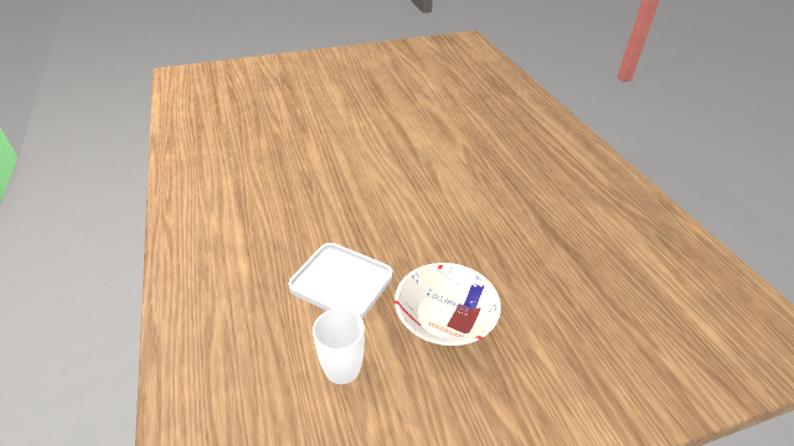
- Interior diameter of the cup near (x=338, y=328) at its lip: 5.1 cm
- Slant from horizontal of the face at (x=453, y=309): 0 deg
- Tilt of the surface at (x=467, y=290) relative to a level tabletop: 44 deg
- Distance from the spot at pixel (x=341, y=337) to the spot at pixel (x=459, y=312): 15.8 cm
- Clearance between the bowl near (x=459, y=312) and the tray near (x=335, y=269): 3.7 cm
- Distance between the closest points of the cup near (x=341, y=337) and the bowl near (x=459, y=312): 5.5 cm
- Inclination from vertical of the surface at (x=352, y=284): 90 deg
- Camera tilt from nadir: 48 deg
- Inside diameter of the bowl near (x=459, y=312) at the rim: 12.4 cm
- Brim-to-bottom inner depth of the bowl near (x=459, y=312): 2.7 cm
